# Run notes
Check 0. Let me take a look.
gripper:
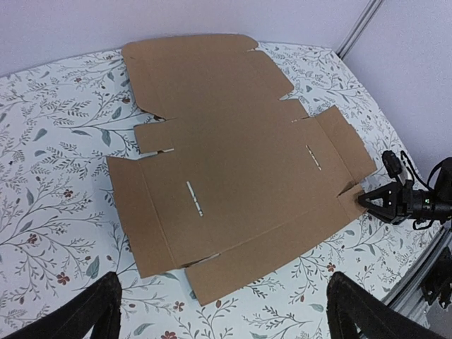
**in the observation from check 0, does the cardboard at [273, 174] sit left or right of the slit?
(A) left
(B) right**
B

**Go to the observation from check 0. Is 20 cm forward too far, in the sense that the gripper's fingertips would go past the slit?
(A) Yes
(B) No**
B

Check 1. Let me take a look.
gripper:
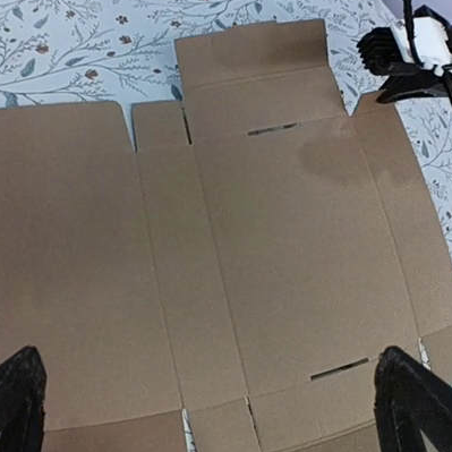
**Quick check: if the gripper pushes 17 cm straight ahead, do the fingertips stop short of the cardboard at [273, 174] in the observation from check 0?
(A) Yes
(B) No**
A

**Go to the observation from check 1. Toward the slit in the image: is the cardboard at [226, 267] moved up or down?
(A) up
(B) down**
B

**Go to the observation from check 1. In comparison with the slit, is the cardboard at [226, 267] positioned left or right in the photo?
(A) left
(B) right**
A

